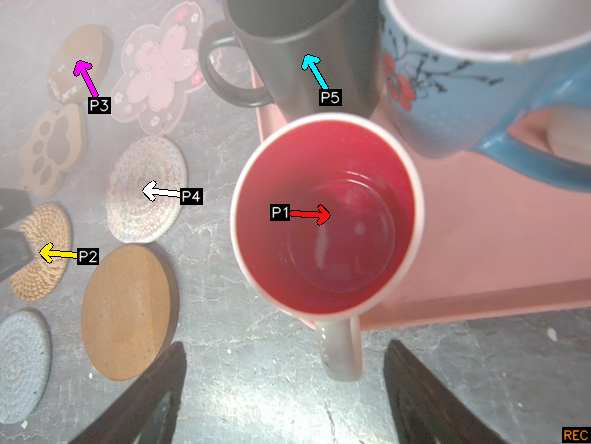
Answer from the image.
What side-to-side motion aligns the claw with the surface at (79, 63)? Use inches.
left: 10.3 inches

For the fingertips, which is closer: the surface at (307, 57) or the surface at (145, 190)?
the surface at (307, 57)

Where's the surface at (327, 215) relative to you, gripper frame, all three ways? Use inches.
right: 1.4 inches, then up: 0.3 inches, then forward: 3.9 inches

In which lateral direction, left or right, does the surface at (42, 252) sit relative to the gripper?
left

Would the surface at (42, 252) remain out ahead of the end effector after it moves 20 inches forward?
nope

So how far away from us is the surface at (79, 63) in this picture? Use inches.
roughly 12.9 inches

